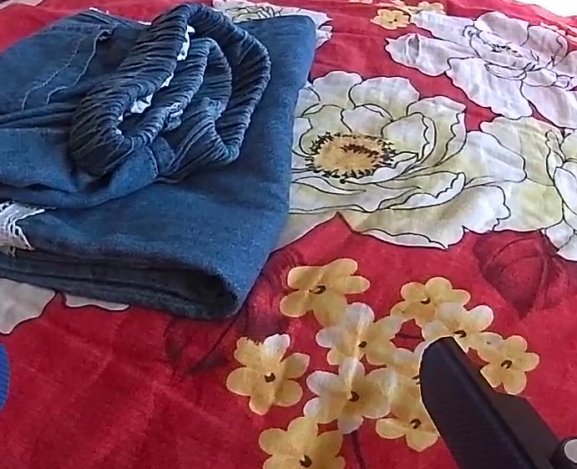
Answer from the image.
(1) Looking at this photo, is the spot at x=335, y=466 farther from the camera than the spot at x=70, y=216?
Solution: no
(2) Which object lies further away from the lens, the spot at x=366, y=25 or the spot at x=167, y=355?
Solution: spot at x=366, y=25
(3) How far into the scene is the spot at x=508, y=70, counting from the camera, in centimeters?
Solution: 33.1
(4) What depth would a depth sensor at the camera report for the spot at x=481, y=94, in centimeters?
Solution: 30.5
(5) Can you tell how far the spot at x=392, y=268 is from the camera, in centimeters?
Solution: 19.8
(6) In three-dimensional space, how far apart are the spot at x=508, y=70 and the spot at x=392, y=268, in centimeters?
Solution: 21.9
